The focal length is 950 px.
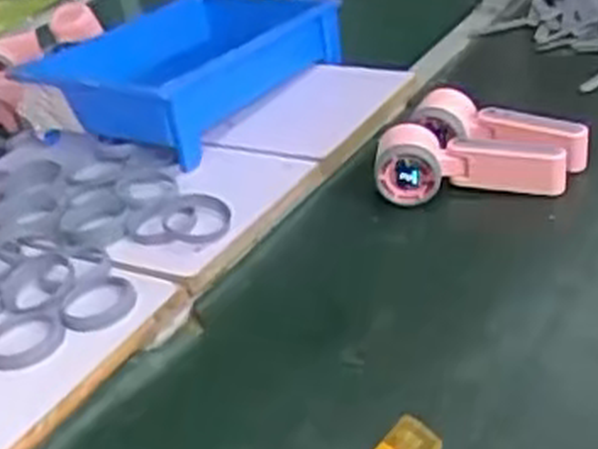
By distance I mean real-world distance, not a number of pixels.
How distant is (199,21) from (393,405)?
2.286 feet

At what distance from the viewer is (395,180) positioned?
825 millimetres

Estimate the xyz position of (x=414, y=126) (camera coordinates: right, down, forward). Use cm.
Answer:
(10.1, -8.6, 83.4)

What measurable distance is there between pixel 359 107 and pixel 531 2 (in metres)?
0.243

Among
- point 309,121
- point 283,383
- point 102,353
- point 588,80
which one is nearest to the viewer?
point 283,383

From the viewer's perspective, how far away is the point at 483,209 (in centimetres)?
81.2

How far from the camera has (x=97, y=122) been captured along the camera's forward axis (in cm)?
96.7

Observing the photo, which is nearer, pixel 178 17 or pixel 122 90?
pixel 122 90

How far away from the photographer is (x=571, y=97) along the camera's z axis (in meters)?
0.952

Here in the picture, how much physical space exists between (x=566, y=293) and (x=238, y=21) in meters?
0.606

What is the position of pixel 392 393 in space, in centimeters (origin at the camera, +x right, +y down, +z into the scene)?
(6.3, 11.5, 63.9)

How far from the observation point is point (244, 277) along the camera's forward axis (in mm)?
794

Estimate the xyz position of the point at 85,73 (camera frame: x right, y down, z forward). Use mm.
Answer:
(-204, -145, 962)

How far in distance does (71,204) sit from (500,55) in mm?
470

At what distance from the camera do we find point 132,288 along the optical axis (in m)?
0.780

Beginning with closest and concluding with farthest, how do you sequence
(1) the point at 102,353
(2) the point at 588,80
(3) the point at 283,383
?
(3) the point at 283,383 < (1) the point at 102,353 < (2) the point at 588,80

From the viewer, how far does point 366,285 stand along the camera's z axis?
75.2cm

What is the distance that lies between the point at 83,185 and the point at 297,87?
0.249 m

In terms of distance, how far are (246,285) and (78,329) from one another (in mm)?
133

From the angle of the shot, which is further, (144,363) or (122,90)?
(122,90)

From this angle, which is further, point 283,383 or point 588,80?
point 588,80

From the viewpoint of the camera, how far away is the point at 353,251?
80.3 centimetres

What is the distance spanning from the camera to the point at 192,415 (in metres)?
0.646
